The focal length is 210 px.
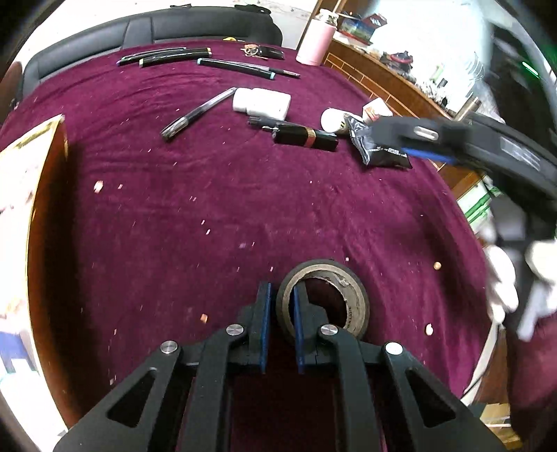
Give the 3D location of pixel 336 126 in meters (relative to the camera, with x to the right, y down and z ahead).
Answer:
(0.071, -0.136, 0.234)

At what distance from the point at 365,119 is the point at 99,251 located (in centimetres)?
29.4

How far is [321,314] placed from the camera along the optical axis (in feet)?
0.30

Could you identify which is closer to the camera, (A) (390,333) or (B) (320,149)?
(A) (390,333)

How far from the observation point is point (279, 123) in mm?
210

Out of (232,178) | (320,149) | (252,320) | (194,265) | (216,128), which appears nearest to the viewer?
(252,320)

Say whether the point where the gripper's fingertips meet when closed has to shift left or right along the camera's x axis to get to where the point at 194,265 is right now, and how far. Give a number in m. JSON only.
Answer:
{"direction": "left", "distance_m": 0.052}

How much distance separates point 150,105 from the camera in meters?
0.19

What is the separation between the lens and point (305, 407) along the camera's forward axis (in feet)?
0.33

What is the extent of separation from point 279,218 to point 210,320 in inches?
3.47

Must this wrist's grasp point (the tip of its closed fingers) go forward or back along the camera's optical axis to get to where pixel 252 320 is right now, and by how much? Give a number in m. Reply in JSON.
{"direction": "back", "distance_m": 0.044}

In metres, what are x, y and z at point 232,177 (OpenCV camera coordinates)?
(-0.038, -0.047, 0.167)

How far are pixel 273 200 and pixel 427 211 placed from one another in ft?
0.73

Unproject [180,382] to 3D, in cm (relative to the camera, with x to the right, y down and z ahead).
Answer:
(-3.5, 5.2, 5.7)

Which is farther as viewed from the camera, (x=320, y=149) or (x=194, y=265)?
(x=320, y=149)

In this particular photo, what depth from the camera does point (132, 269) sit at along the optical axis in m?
0.11

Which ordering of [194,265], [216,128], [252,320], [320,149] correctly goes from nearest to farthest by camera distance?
1. [252,320]
2. [194,265]
3. [216,128]
4. [320,149]

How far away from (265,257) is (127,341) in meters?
0.10

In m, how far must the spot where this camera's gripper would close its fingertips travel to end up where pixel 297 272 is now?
0.02

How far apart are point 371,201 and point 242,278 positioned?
156 millimetres

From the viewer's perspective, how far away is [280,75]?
32.7 cm

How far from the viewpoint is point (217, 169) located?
167 millimetres

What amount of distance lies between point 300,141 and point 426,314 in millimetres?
217

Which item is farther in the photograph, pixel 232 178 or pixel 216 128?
pixel 216 128

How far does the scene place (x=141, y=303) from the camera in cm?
10.2

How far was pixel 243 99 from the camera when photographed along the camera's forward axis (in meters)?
0.20

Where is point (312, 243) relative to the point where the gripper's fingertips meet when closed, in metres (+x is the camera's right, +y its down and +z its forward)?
(0.025, -0.029, 0.029)
